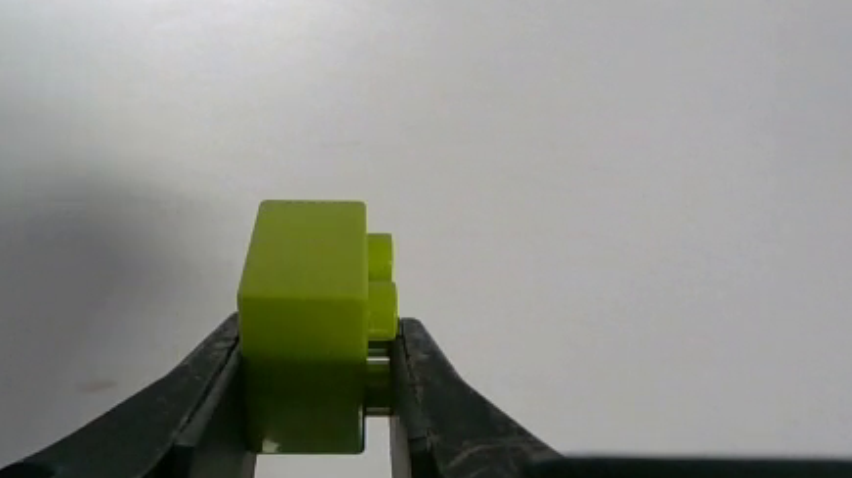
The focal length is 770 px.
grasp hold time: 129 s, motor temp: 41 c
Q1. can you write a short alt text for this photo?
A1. a gripper holds a toy brick above a plain pale surface.

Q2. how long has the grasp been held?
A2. the grasp has been held for 129 seconds.

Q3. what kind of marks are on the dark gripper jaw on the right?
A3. pale scuffs and scratches

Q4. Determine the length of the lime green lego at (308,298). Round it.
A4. Approx. 0.04 metres.

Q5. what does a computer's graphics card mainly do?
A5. renders images for the display

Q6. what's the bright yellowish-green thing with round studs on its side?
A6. a toy building brick

